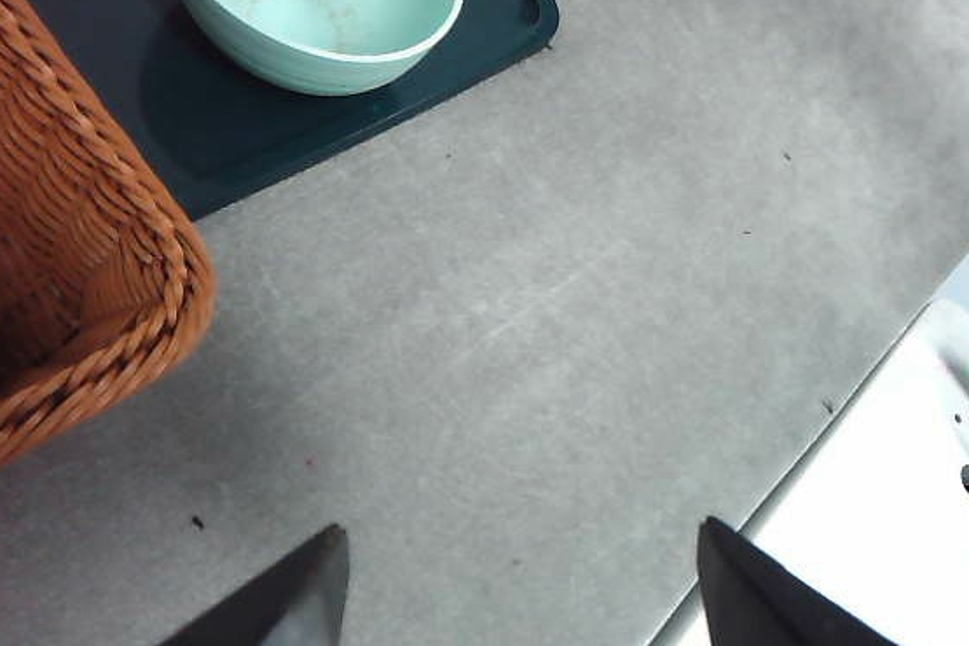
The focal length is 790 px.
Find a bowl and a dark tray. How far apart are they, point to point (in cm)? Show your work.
Bowl: at (323, 13), depth ~ 37.1 cm
Dark tray: at (479, 39), depth ~ 40.7 cm
Offset across the image ~ 7.0 cm
Depth offset = 40.7 - 37.1 = 3.6 cm
Distance = sqrt(offset across the image**2 + depth offset**2) = sqrt(7.0**2 + 3.6**2) = 7.9 cm
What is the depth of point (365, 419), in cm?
31.7
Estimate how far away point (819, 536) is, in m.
0.401
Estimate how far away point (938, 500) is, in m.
0.447
